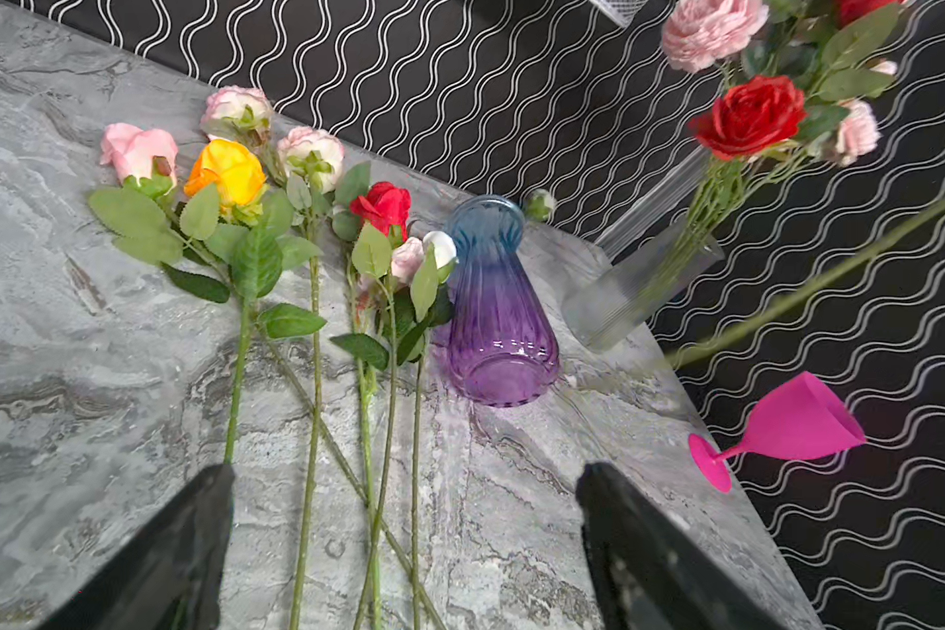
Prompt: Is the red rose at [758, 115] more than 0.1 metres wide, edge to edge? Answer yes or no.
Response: No.

